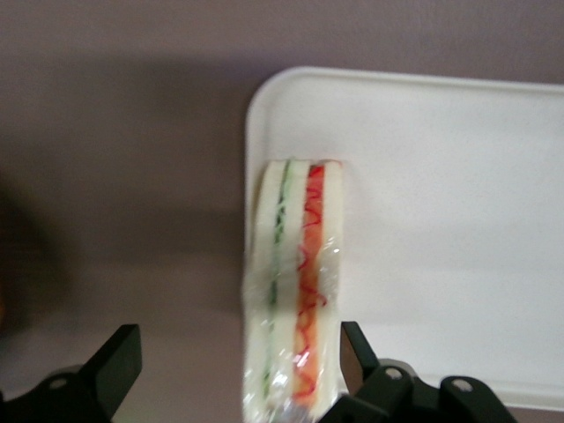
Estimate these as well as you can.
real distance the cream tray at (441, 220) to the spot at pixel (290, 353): 135 mm
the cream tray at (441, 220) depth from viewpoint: 232 mm
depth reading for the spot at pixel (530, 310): 263 mm
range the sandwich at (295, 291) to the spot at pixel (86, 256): 180 mm
